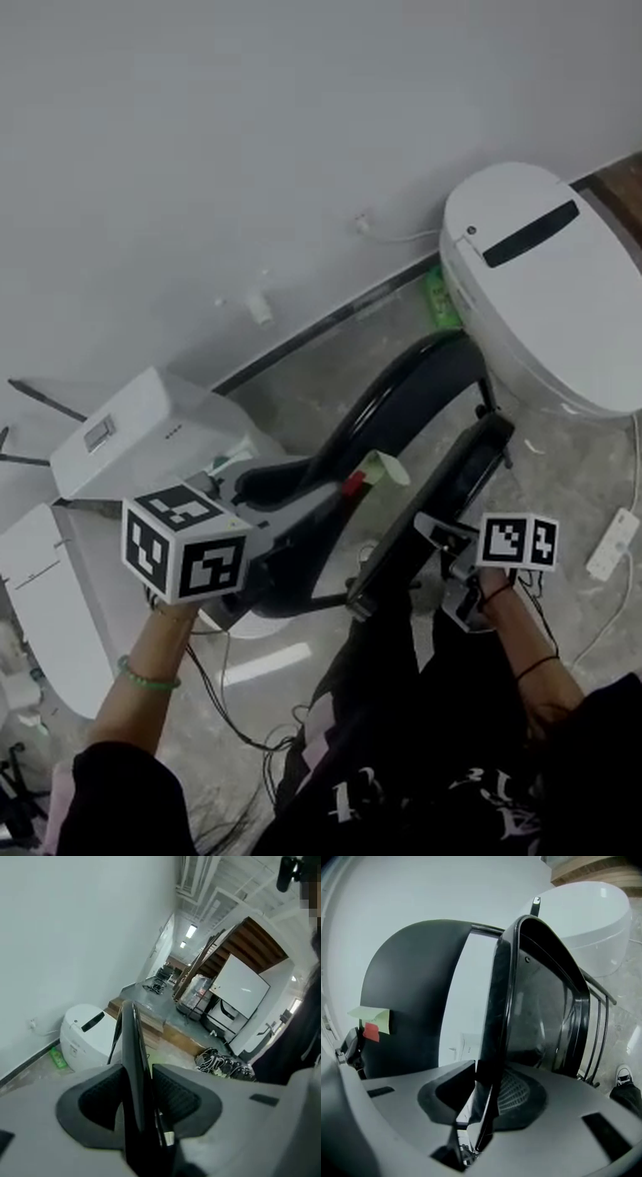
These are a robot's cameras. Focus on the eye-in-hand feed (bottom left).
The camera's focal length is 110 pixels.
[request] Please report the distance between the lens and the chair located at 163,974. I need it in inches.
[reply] 232 in from the camera.
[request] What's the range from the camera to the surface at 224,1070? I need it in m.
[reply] Around 2.00 m.
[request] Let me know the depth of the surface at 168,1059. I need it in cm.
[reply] The surface at 168,1059 sits about 178 cm away.
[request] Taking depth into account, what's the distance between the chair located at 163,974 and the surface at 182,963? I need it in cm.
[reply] Roughly 125 cm.
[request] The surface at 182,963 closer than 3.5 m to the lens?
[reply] no
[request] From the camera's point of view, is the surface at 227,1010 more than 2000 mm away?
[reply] yes
